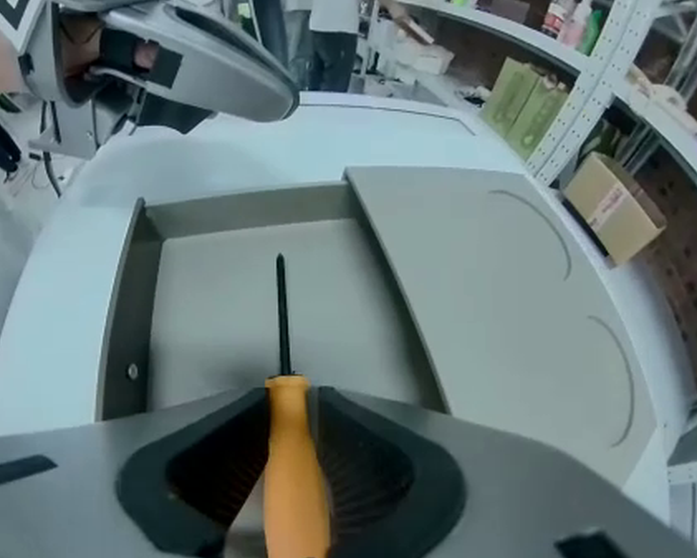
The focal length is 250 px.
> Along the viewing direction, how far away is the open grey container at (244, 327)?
130 mm
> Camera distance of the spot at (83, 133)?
86 mm
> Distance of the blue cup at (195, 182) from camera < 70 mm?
not in view
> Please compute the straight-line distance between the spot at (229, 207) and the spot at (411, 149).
238 mm
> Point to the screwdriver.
(293, 492)
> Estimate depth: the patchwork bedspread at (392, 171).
patchwork bedspread not found
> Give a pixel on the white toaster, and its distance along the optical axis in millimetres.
no white toaster visible
